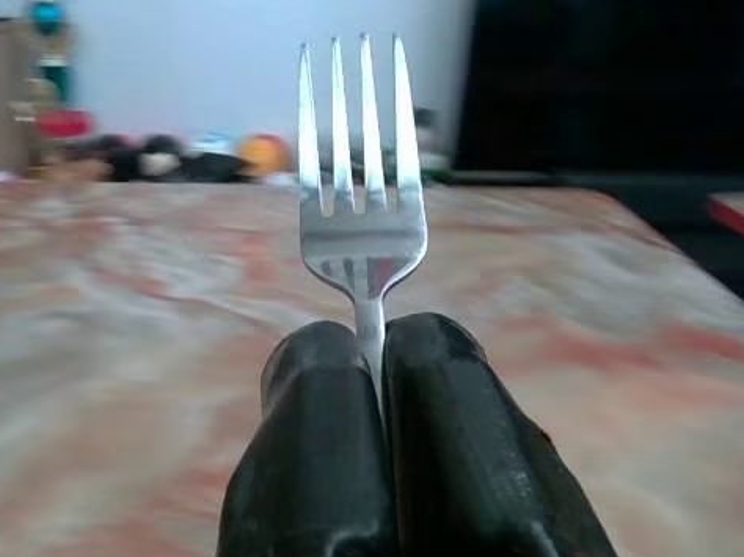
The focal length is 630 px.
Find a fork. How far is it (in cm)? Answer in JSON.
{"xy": [361, 253], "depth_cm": 11.6}
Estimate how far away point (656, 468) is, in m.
0.293
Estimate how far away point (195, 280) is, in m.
0.493
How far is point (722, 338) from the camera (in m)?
0.402
